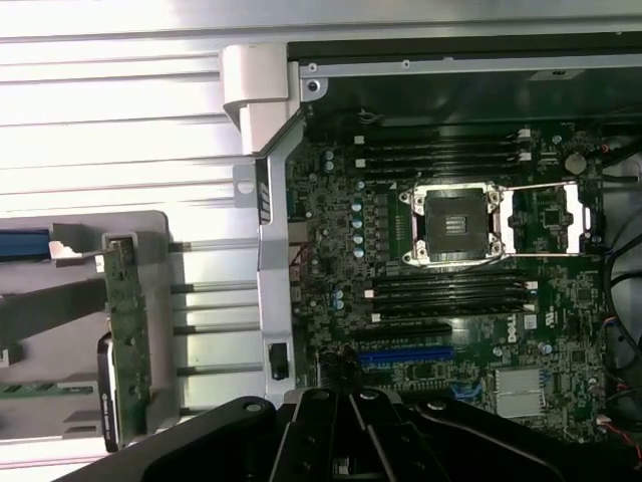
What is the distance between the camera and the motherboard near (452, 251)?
It's roughly 36.2 centimetres from the lens.

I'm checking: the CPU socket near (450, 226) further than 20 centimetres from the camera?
Yes.

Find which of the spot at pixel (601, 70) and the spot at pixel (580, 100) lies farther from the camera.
The spot at pixel (580, 100) is more distant.

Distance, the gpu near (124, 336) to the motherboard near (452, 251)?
About 28.8 centimetres apart.

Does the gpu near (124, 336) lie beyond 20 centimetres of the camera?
Yes.

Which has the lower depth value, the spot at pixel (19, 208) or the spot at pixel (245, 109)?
Closer: the spot at pixel (245, 109)

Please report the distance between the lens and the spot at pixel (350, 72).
20.8 centimetres from the camera.

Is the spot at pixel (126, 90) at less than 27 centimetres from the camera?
No.

